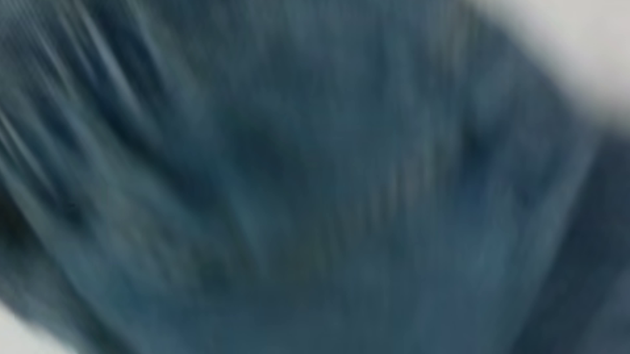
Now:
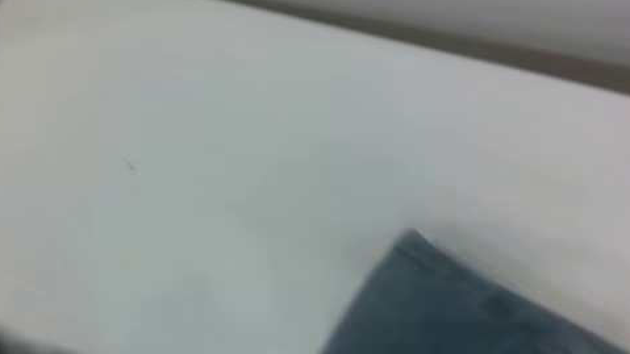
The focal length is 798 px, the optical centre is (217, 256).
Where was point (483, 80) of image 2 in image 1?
out of view
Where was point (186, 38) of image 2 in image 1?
out of view
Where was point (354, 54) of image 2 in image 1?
out of view
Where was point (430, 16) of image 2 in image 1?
out of view
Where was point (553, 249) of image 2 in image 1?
out of view
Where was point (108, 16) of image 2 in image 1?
out of view
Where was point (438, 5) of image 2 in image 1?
out of view
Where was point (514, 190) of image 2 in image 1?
out of view
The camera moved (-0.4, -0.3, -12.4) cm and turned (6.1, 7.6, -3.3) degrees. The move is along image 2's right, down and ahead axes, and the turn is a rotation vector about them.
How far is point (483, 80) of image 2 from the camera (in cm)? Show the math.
Same point in image 1: out of view, so can't triangulate
Depth by eye ≈ 48.2 cm
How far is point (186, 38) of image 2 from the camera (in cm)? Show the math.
Same point in image 1: out of view, so can't triangulate
Depth by eye ≈ 67.4 cm
